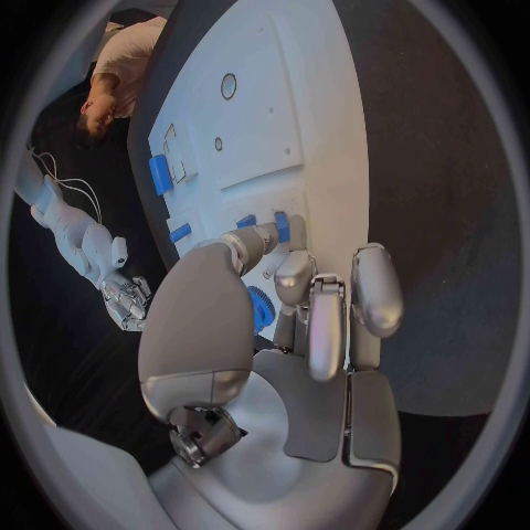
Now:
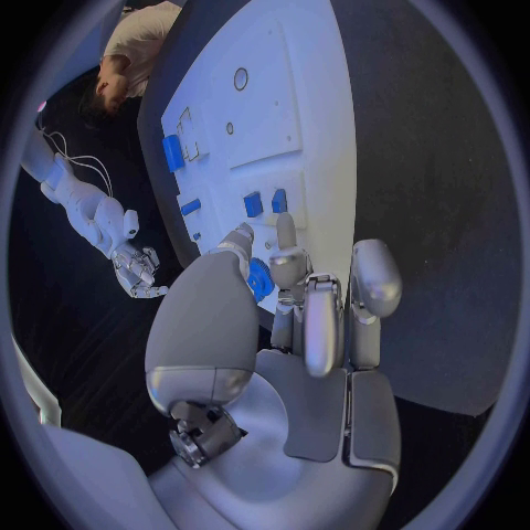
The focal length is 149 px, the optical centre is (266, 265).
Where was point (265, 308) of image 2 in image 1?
[265, 337]
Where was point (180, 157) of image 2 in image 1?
[168, 178]
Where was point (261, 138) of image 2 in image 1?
[254, 153]
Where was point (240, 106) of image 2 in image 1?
[229, 118]
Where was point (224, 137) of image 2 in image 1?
[213, 154]
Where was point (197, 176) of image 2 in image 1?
[186, 198]
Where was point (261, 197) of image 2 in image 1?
[256, 221]
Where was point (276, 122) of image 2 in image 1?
[272, 132]
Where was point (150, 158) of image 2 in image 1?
[140, 180]
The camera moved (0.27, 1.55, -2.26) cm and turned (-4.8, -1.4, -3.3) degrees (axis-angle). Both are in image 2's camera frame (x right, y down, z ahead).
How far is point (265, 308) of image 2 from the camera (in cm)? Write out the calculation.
Same point in image 1: (265, 337)
Lens distortion: too large to triangulate
Depth by eye ≈ 30.0 cm
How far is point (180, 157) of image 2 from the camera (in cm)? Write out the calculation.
Same point in image 1: (168, 178)
Lens distortion: too large to triangulate
Depth by eye ≈ 24.1 cm
